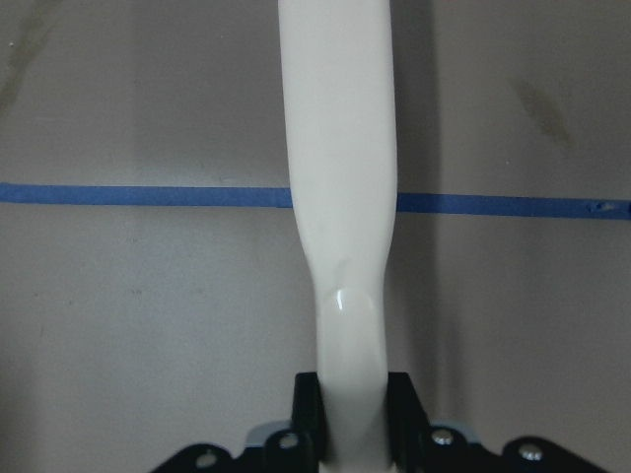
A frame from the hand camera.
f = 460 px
* **depth to the spot at (483, 174) (cm):** 23.5
* **camera range to the spot at (184, 168) (cm):** 23.9
* **measured depth of the spot at (442, 112) (cm):** 23.4
* **the spot at (600, 457) distance from lens (cm):** 23.6
